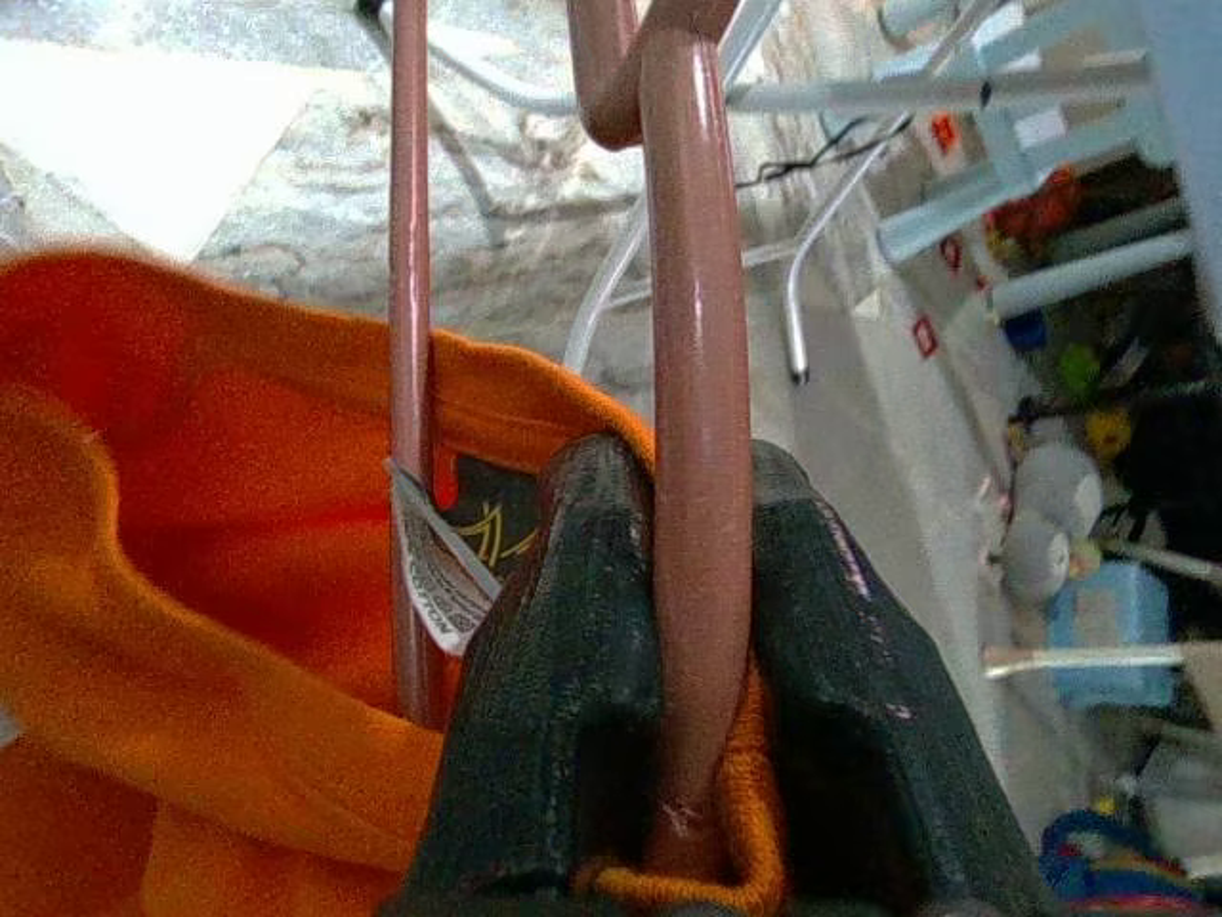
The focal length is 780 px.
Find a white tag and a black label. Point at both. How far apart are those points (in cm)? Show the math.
White tag: at (443, 575), depth ~ 11.2 cm
Black label: at (485, 505), depth ~ 12.1 cm
Gap in the image plane ~ 1.1 cm
Depth gap = 12.1 - 11.2 = 0.9 cm
Total distance = sqrt(gap in the image plane**2 + depth gap**2) = sqrt(1.1**2 + 0.9**2) = 1.4 cm
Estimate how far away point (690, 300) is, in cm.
6.8
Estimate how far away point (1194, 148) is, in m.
0.30
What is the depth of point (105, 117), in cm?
71.0
